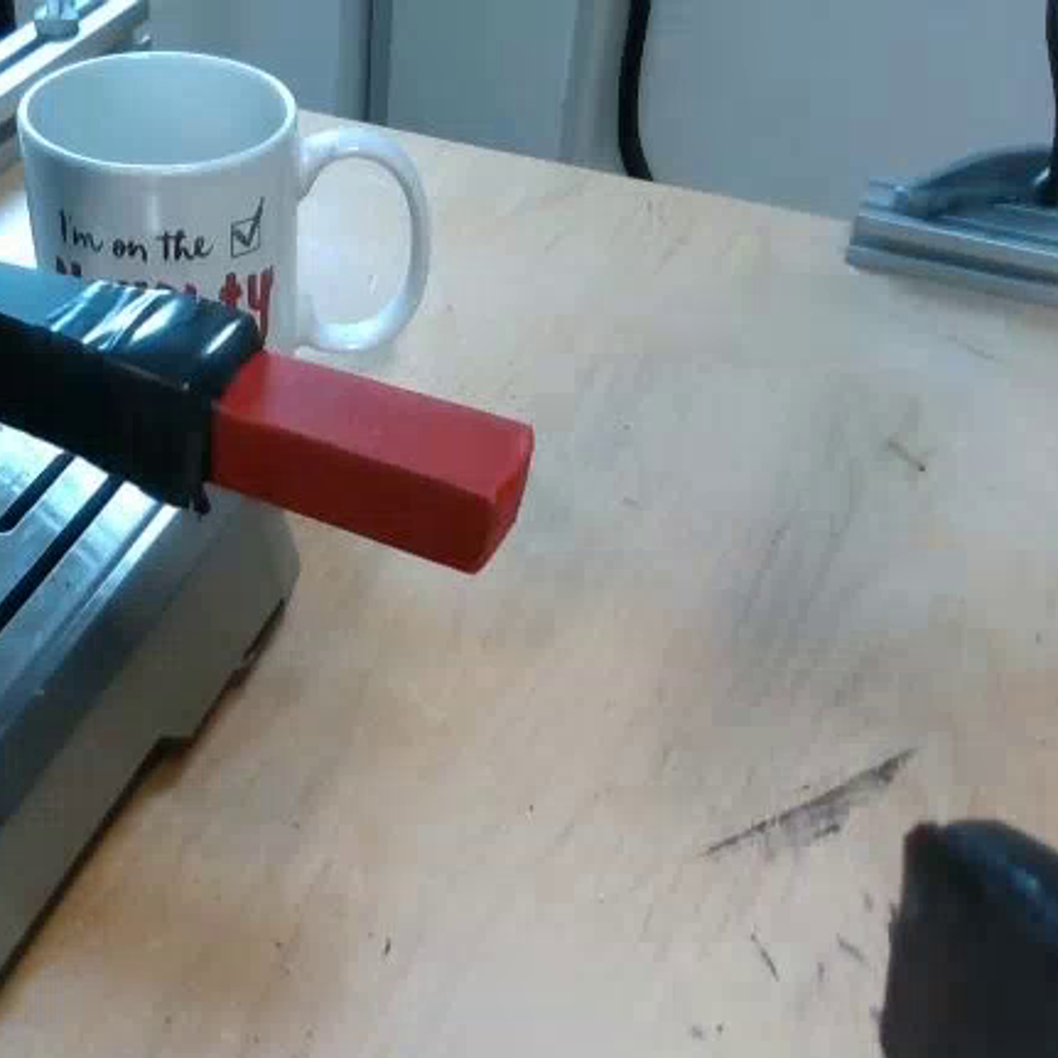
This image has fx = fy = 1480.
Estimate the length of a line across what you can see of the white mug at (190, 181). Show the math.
Actual size ≈ 13.2 cm
Edge pixels: (17, 122), (427, 264)
Apparent size = √((427 − 17)² + (264 − 122)²) = 434 px
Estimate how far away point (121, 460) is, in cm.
22.8
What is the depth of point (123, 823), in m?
0.359
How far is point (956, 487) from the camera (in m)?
0.466
